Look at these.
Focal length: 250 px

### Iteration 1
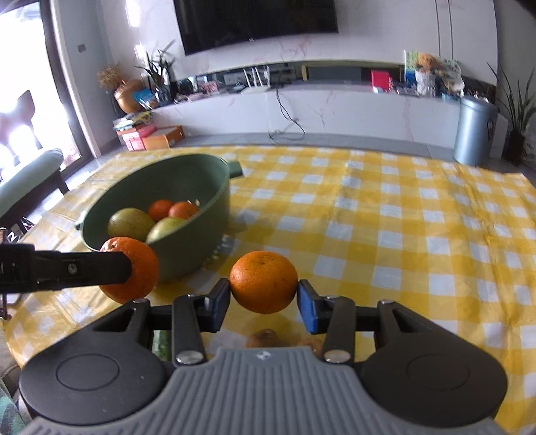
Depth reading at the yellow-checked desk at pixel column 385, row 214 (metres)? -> 0.30 metres.
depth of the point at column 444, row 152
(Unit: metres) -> About 1.22 metres from the camera.
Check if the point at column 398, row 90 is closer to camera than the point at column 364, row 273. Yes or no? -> no

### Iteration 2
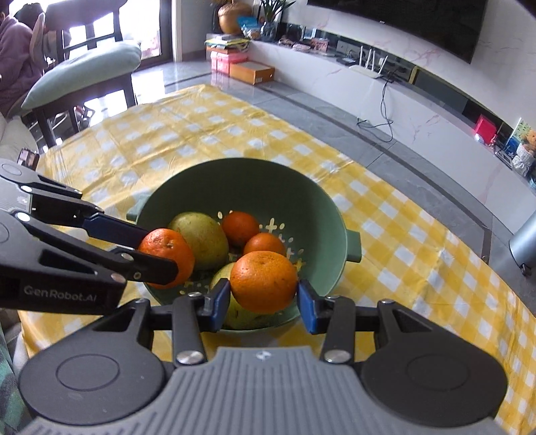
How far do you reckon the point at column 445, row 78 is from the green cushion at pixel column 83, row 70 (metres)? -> I'd say 1.87 metres.
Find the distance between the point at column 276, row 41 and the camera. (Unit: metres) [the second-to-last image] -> 1.45 metres, roughly.
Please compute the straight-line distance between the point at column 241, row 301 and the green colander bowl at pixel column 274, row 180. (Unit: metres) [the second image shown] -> About 0.18 metres.

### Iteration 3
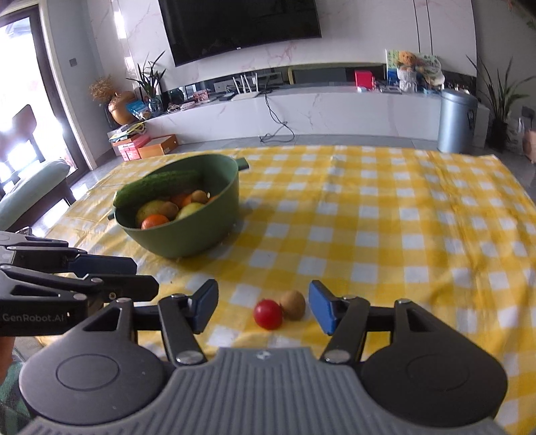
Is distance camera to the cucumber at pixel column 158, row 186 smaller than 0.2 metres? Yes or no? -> no
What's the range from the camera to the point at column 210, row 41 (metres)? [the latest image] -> That's 1.52 metres.

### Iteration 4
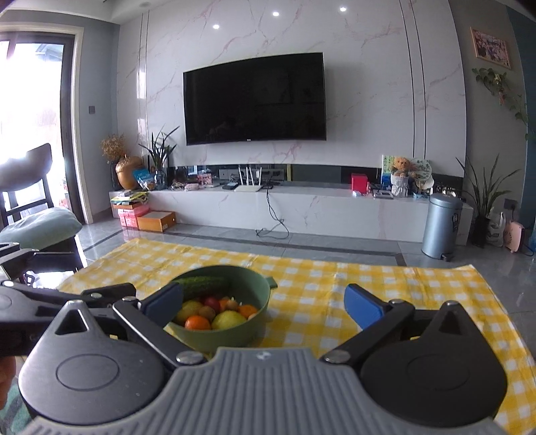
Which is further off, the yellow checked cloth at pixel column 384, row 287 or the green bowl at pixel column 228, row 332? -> I'd go with the yellow checked cloth.
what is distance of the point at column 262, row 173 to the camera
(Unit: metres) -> Somewhere near 2.05 metres.
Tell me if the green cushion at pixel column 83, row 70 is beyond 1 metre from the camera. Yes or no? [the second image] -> no
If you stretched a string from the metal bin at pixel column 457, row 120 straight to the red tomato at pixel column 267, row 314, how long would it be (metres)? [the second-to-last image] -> The distance is about 1.52 metres.
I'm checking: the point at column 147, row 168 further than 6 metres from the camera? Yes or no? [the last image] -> no
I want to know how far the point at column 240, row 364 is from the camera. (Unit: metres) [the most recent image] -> Maybe 0.05 metres.
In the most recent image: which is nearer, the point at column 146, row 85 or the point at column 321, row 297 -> Pretty sure it's the point at column 321, row 297.
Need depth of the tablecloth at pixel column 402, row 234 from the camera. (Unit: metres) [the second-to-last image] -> Depth: 0.30 metres.
